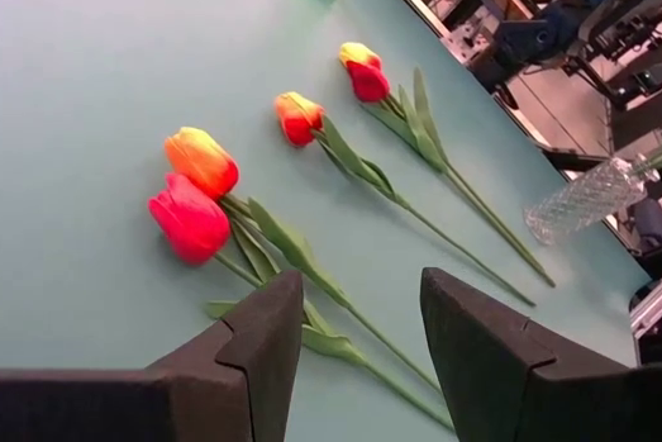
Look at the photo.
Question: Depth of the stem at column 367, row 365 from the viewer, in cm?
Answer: 25.5 cm

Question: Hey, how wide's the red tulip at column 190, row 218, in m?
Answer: 0.030 m

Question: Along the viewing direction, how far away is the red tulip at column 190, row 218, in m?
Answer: 0.208 m

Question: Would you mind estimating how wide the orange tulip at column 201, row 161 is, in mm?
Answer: 25 mm

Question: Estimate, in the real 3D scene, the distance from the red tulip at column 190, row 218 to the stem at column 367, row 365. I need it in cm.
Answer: 13.9 cm

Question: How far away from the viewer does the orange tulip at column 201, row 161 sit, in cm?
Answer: 22.5 cm

